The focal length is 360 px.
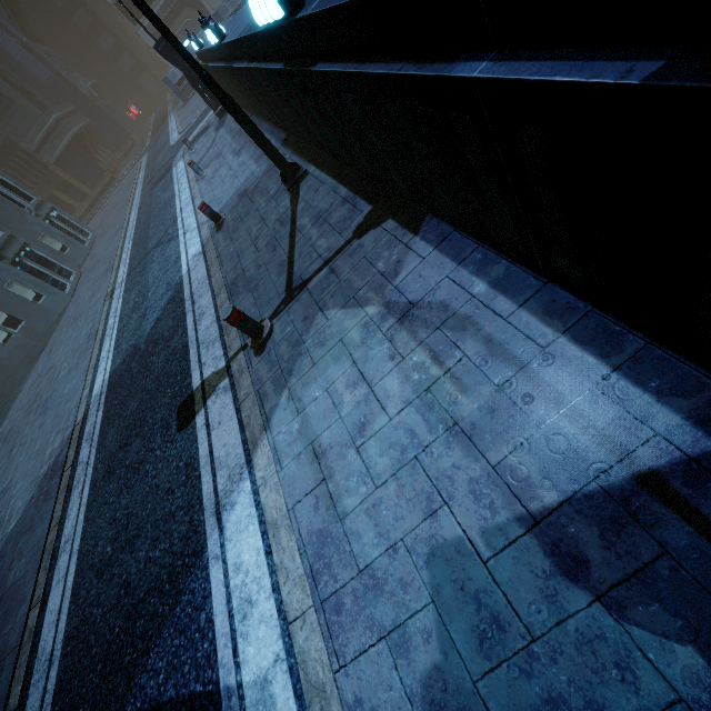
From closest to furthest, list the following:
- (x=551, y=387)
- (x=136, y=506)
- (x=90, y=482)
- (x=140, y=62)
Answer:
1. (x=551, y=387)
2. (x=136, y=506)
3. (x=90, y=482)
4. (x=140, y=62)

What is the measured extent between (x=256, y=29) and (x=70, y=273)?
1904 centimetres

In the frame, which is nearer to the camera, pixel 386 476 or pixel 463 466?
pixel 463 466

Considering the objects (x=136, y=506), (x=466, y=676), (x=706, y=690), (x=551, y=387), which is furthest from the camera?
(x=136, y=506)

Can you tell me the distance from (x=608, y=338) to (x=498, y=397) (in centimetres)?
80

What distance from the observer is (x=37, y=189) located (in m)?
33.9

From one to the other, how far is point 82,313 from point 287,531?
14.5 meters

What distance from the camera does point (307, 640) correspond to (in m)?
2.62

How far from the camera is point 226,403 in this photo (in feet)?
15.8

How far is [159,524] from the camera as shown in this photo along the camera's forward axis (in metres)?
4.41

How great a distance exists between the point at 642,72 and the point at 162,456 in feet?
19.5

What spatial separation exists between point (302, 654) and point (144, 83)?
76828mm

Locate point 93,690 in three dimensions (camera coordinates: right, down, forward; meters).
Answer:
(-2.76, 3.54, 3.75)

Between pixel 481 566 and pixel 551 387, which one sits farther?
pixel 551 387

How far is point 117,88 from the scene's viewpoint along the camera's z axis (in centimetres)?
5581

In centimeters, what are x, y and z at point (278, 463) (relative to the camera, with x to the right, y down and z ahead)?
(-80, 112, 367)

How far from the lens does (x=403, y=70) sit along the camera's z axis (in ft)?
7.29

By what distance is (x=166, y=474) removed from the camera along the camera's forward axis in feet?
15.9

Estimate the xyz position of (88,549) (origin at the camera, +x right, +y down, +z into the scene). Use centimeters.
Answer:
(-389, 282, 518)

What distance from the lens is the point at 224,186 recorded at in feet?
32.6

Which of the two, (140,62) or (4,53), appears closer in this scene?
(4,53)

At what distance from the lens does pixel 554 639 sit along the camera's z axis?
186 centimetres

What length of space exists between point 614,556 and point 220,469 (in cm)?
377
